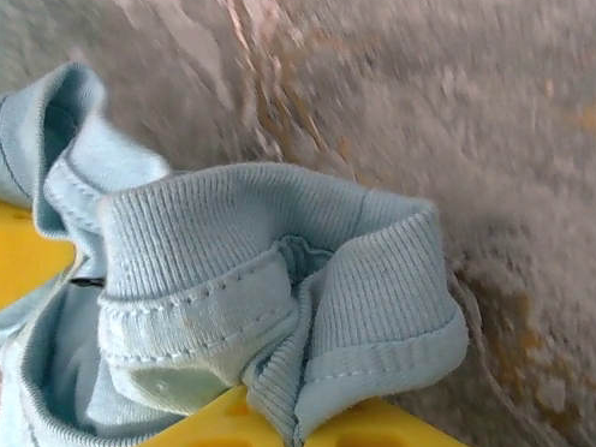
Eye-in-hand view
What is the distance between the camera and pixel (338,311) in cm? Tell me briefly. Pixel (338,311) sits 7.9 cm from the camera.
What's the distance between pixel (9,222) and pixel (338,311) in cm? Tell me briefly. Pixel (338,311) lies at a distance from pixel (9,222) of about 10.3 cm.
camera to pixel (415,373) distance pls
I need it in cm. Tell me briefly. The z-distance from the camera to pixel (415,373) is 7.4 cm.
Is pixel (188,54) more in the foreground than pixel (538,245)? No
what is distance of pixel (450,23) to the camera
I need it in cm. Tell me briefly. Seen from the camera, pixel (450,23) lies at a depth of 9.6 cm.
Please determine how far apart pixel (415,373) and pixel (188,54) are. I need it in cm. Tell me briefly. As the crow flies, pixel (415,373) to pixel (188,54) is 12.4 cm.
